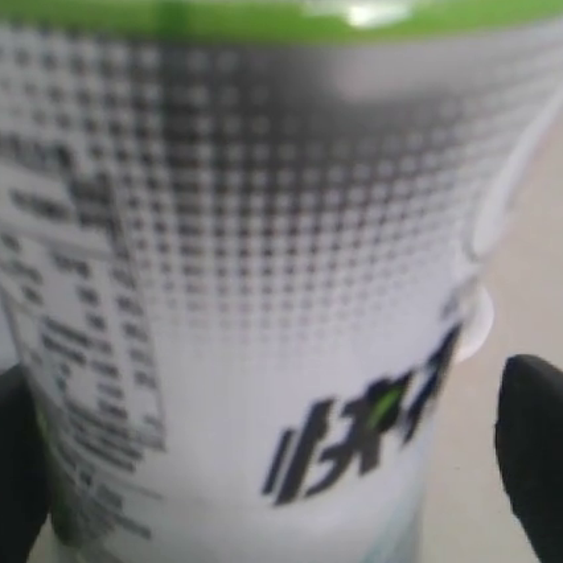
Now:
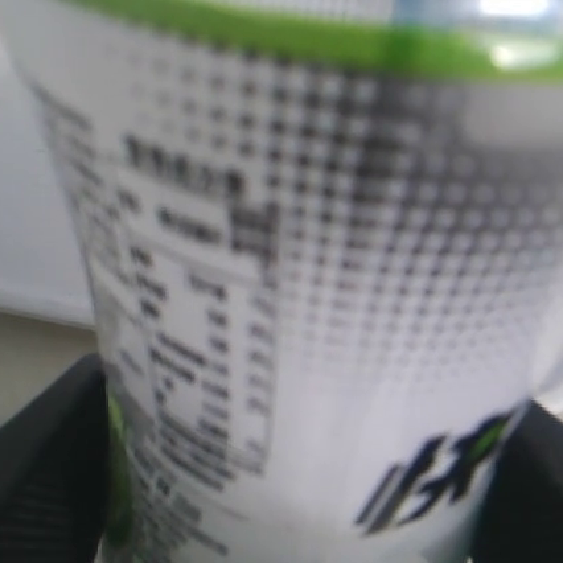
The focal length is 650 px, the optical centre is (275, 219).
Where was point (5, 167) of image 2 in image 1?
out of view
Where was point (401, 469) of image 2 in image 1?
moved
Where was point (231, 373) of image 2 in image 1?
moved
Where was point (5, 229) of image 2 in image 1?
out of view
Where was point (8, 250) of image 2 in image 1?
out of view
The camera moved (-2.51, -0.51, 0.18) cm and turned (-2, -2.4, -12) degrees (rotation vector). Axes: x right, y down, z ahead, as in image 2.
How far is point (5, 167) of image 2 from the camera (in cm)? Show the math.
Same point in image 1: out of view, so can't triangulate
Estimated depth ≈ 26.0 cm
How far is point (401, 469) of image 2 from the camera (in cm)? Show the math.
Same point in image 1: it moved, so can't triangulate
Estimated depth ≈ 7.1 cm
